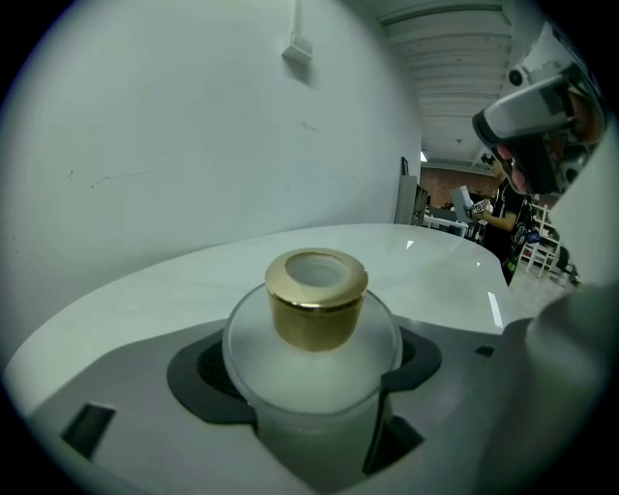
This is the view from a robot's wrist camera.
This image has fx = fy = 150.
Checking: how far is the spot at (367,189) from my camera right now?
I'd say 671 mm.
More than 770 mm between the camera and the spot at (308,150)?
nope
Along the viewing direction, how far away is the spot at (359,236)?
The depth is 398 mm.
